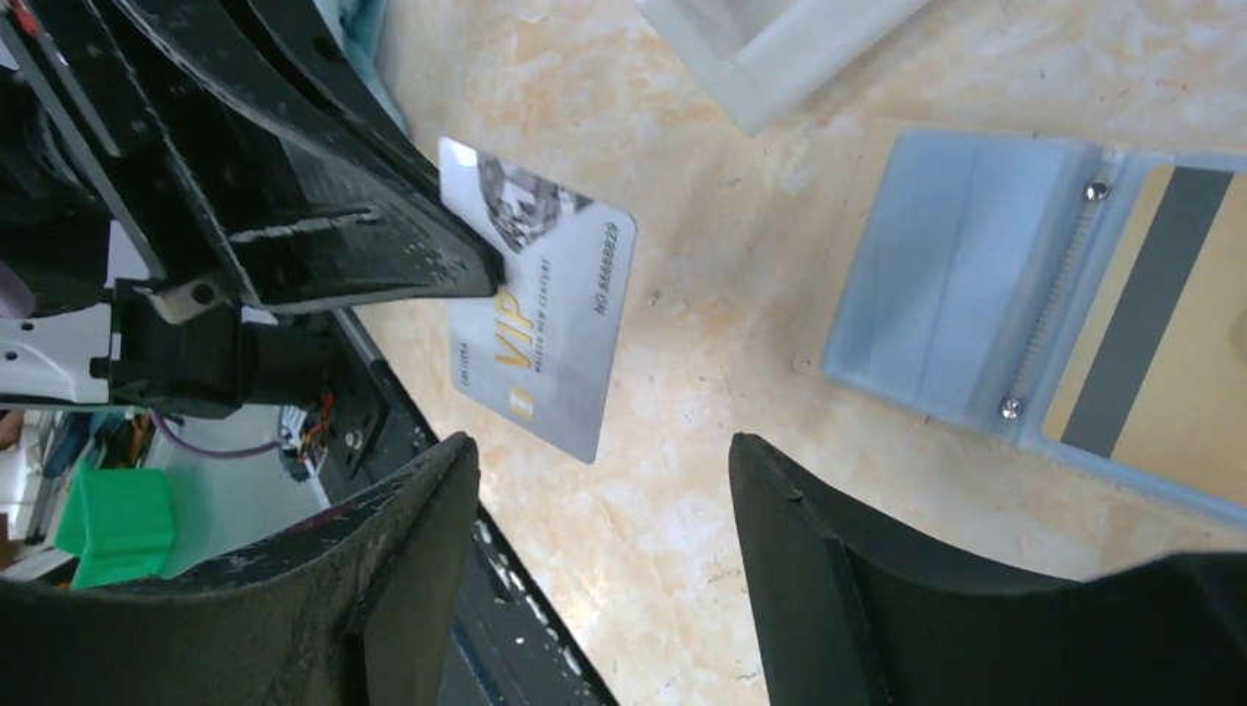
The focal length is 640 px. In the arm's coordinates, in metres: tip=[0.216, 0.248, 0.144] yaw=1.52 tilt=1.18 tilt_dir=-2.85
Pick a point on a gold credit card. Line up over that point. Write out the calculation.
Gold credit card: at (1149, 403)
Spot straight below the gripper: (825, 458)
Error right in the image: about 0.100 m
Error up in the image: about 0.013 m
Image right, in the arm's axes = (cos(yaw), sin(yaw)) = (cos(1.52), sin(1.52)) = (0.051, 0.999)
Image up, in the arm's axes = (-sin(yaw), cos(yaw)) = (-0.999, 0.051)
Move = error right * image right + error up * image up = 0.100 * (0.051, 0.999) + 0.013 * (-0.999, 0.051) = (-0.008, 0.101) m
New position = tip + move = (0.216, 0.248) + (-0.008, 0.101) = (0.208, 0.349) m
Length of the move = sqrt((-0.008)^2 + 0.101^2) = 0.101 m
Already lined up (within 0.02 m)? 0.101 >= 0.02, so no
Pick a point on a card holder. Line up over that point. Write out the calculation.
Card holder: at (1028, 312)
Spot straight below the gripper: (825, 458)
Error right in the image: about 0.074 m
Error up in the image: about 0.045 m
Image right, in the arm's axes = (cos(yaw), sin(yaw)) = (cos(1.52), sin(1.52)) = (0.051, 0.999)
Image up, in the arm's axes = (-sin(yaw), cos(yaw)) = (-0.999, 0.051)
Move = error right * image right + error up * image up = 0.074 * (0.051, 0.999) + 0.045 * (-0.999, 0.051) = (-0.041, 0.076) m
New position = tip + move = (0.216, 0.248) + (-0.041, 0.076) = (0.175, 0.324) m
Length of the move = sqrt((-0.041)^2 + 0.076^2) = 0.086 m
Already lined up (within 0.02 m)? 0.086 >= 0.02, so no
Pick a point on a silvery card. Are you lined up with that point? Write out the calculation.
Silvery card: at (534, 337)
Spot straight below the gripper: (825, 458)
Error right in the image: about -0.024 m
Error up in the image: about 0.029 m
Image right, in the arm's axes = (cos(yaw), sin(yaw)) = (cos(1.52), sin(1.52)) = (0.051, 0.999)
Image up, in the arm's axes = (-sin(yaw), cos(yaw)) = (-0.999, 0.051)
Move = error right * image right + error up * image up = -0.024 * (0.051, 0.999) + 0.029 * (-0.999, 0.051) = (-0.030, -0.022) m
New position = tip + move = (0.216, 0.248) + (-0.030, -0.022) = (0.186, 0.226) m
Length of the move = sqrt((-0.030)^2 + (-0.022)^2) = 0.037 m
Lined up (within 0.02 m)? 0.037 >= 0.02, so no
